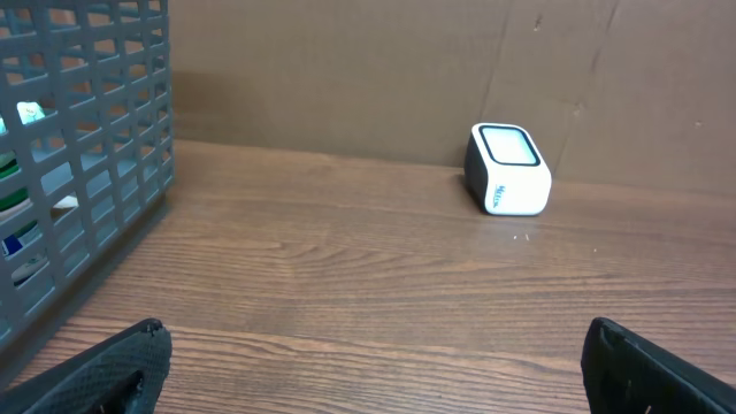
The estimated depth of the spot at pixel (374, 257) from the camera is 0.399 m.
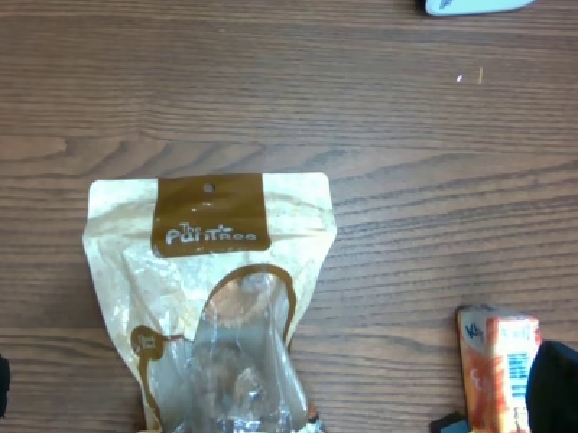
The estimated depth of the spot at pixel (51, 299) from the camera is 0.285 m.
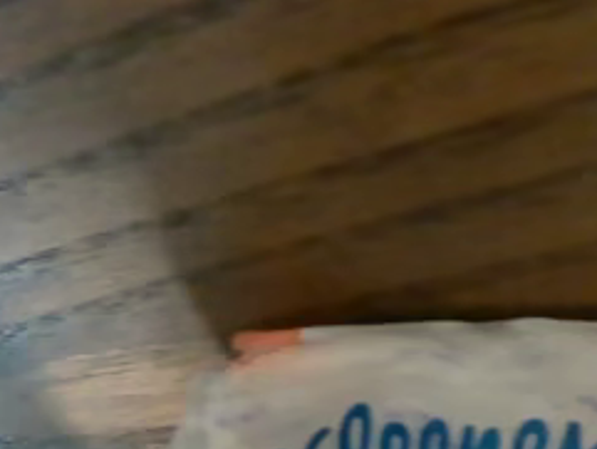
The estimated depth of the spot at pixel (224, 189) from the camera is 0.064 m.
